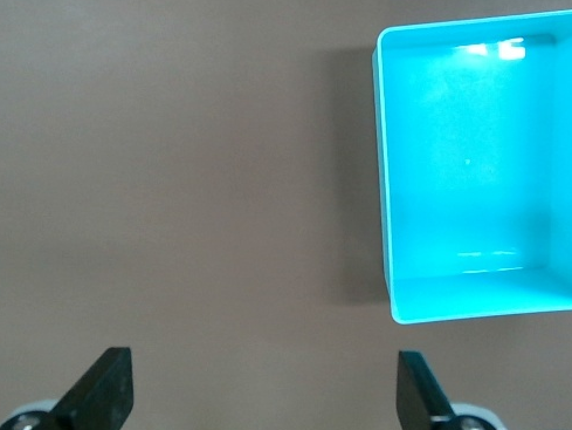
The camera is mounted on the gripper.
Tell me if the box located at [495, 164] is nearer to the camera than 1200 mm.
yes

What's the distance from my viewpoint to the spot at [546, 257]?
~591 mm

Range to the spot at [522, 183]?
~569 mm

What's the camera's distance to the spot at [185, 287]?
~620 mm

